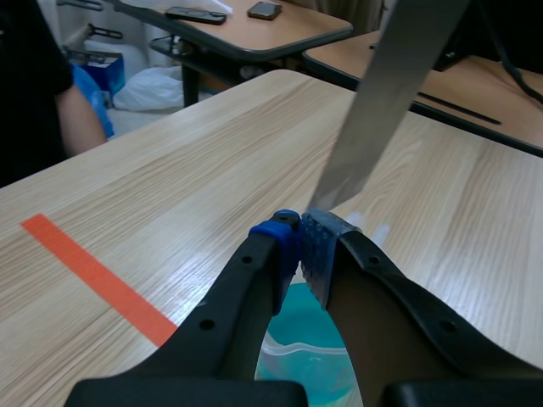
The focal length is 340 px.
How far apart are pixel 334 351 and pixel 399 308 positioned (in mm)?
98

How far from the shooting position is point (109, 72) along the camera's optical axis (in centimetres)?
174.1

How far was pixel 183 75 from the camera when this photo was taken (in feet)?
4.190

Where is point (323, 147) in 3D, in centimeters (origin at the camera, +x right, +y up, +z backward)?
(6.9, 8.9, -46.7)

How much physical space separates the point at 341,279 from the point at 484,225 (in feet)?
1.171

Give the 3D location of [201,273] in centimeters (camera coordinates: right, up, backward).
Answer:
(-6.4, -5.5, -29.3)

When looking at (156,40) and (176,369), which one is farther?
(156,40)

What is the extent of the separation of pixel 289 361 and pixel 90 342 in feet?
0.530

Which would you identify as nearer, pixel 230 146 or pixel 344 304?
pixel 344 304

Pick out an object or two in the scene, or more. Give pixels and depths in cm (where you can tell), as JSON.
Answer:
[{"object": "blue liquid", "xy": [301, 360], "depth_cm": 16.3}, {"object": "strip", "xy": [386, 111]}]

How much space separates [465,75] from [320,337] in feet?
2.538

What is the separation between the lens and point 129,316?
0.840 feet

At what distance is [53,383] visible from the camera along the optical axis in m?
0.218

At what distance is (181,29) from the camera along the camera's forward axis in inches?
32.95

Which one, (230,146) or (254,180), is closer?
(254,180)

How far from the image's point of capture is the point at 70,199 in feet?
1.129

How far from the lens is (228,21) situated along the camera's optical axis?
88.6 cm

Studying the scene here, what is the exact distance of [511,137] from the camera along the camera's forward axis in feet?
1.796
